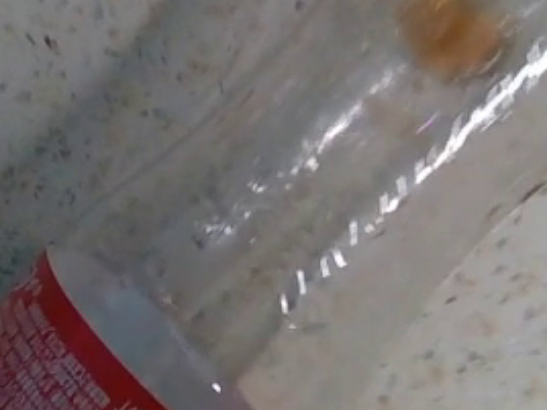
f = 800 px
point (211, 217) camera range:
181mm
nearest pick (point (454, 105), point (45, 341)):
Point (45, 341)
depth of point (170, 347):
132mm
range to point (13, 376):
122mm
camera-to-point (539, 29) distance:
184mm
